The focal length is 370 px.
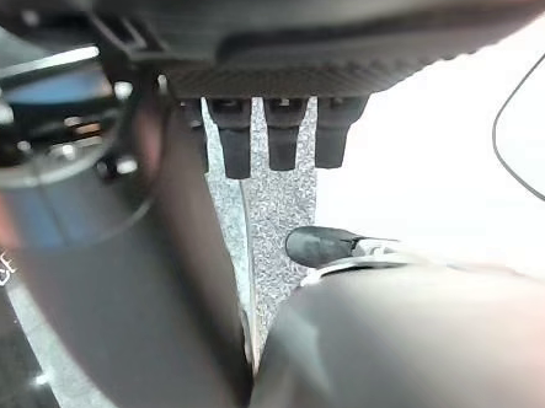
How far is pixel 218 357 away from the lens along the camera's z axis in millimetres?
73

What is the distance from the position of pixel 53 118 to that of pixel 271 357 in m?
0.073

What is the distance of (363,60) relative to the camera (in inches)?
2.24

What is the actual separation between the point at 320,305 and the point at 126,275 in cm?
6.0

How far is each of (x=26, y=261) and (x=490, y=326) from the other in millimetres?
82

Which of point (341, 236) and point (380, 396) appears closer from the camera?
point (380, 396)

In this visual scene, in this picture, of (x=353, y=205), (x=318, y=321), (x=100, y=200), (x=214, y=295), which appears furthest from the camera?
(x=353, y=205)

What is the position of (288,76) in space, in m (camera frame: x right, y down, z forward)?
(0.003, -0.023, 0.068)

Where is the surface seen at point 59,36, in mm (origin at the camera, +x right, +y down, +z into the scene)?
(-27, -22, 46)

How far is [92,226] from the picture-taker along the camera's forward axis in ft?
0.155

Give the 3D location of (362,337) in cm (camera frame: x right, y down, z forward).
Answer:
(2.1, 3.2, 9.2)

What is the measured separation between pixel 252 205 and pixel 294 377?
563 millimetres

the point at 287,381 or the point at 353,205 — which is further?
the point at 353,205

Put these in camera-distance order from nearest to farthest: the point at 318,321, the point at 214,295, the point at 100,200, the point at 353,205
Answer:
the point at 100,200 → the point at 214,295 → the point at 318,321 → the point at 353,205

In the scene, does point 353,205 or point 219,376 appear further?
point 353,205

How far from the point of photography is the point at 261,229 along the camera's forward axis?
65.6 cm

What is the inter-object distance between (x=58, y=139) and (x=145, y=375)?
4.5 cm

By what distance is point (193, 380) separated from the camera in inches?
2.83

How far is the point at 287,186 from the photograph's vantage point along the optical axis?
656 mm

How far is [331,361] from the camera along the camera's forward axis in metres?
0.087

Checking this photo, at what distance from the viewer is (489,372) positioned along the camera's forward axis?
66 millimetres

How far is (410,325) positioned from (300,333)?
6.5 centimetres

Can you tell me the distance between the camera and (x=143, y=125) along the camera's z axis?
0.162ft
